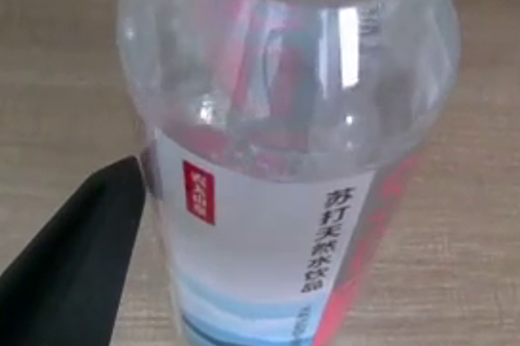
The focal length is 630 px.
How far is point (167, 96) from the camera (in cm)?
9.8
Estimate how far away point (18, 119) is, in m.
0.27
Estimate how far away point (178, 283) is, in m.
0.15
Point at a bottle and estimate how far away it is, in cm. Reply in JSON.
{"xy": [291, 151], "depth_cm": 9.9}
